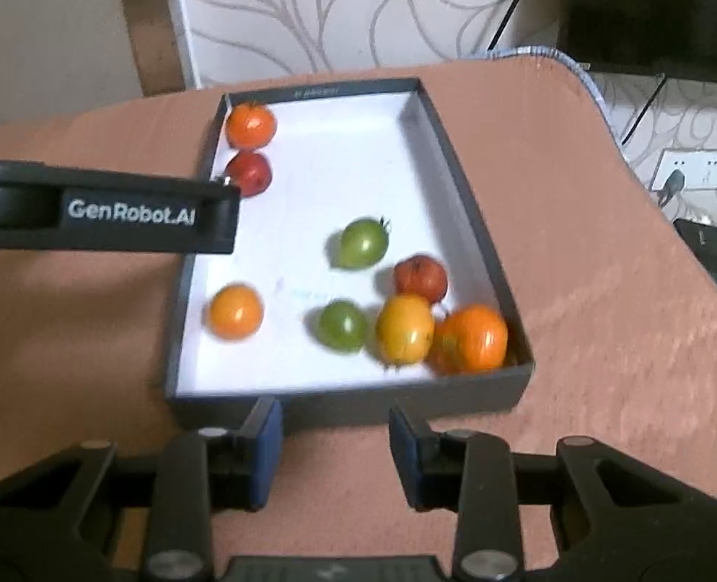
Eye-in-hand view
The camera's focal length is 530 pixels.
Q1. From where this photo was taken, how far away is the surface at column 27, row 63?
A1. 20.3 inches.

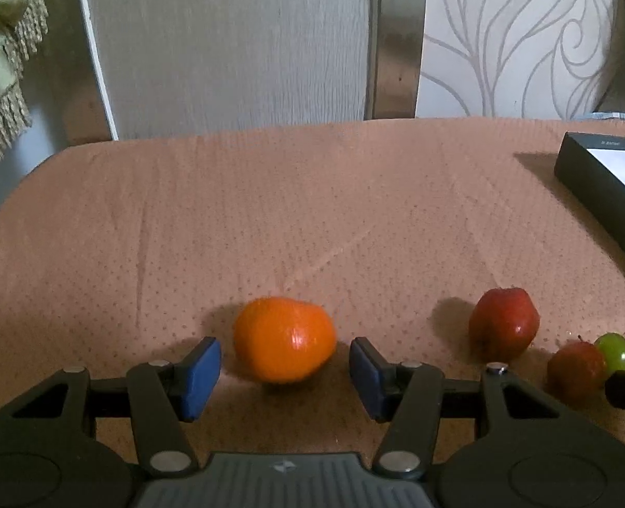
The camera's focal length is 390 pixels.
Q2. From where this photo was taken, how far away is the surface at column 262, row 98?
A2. 14.9 inches.

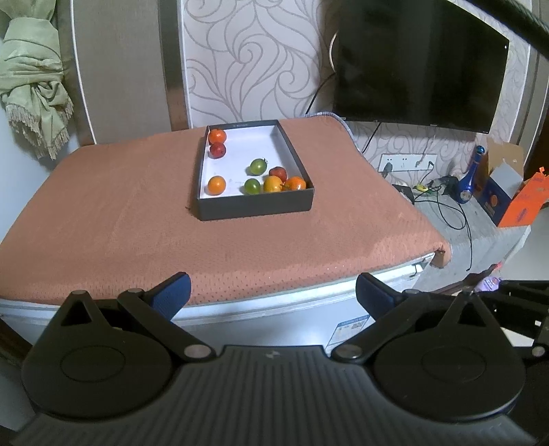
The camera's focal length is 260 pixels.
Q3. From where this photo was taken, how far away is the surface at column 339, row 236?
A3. 13.6 inches.

